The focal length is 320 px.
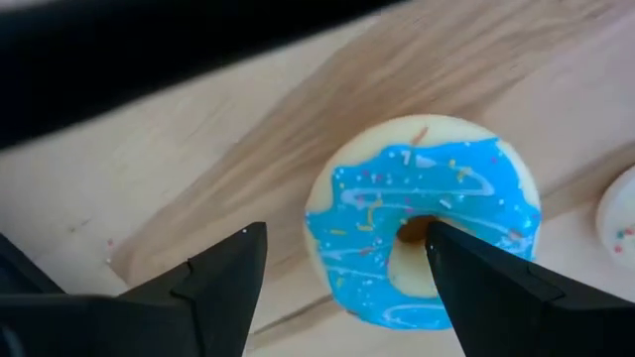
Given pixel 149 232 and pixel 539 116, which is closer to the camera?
pixel 539 116

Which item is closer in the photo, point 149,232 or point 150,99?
point 150,99

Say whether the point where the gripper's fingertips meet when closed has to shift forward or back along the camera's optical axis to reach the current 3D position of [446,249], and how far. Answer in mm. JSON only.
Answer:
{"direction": "back", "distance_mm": 19}

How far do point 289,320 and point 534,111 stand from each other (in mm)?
151

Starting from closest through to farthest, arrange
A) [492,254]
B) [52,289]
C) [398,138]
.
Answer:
1. [492,254]
2. [398,138]
3. [52,289]

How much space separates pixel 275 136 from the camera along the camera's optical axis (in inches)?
5.27

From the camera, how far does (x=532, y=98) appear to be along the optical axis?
0.119 meters

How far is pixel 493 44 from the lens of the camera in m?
0.113

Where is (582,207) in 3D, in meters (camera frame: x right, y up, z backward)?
(0.111, -0.011, -0.134)

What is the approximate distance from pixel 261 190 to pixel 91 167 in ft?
0.262

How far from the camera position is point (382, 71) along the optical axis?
120 millimetres

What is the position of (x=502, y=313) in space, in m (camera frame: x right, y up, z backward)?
(0.039, -0.028, -0.068)

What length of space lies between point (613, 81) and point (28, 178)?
0.821 feet

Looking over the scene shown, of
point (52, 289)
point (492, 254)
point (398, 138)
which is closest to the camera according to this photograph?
point (492, 254)

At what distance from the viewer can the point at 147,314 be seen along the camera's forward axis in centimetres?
4.5

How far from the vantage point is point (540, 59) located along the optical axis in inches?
4.48

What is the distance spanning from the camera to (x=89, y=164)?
0.147 metres

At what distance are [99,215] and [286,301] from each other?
103 millimetres

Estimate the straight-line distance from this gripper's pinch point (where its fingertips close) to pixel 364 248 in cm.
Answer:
1.4

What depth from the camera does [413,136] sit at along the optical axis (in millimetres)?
105

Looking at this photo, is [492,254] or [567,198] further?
[567,198]

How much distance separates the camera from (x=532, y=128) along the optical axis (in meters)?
0.123

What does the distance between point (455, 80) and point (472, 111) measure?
1.4cm

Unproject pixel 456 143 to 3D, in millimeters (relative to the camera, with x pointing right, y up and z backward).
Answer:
(44, 12, -103)

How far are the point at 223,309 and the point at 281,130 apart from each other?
79mm

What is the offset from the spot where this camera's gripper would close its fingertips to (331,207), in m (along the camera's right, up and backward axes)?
(-0.006, 0.010, -0.008)

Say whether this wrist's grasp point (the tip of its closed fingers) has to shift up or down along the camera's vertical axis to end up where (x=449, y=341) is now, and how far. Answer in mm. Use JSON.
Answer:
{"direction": "down", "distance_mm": 66}
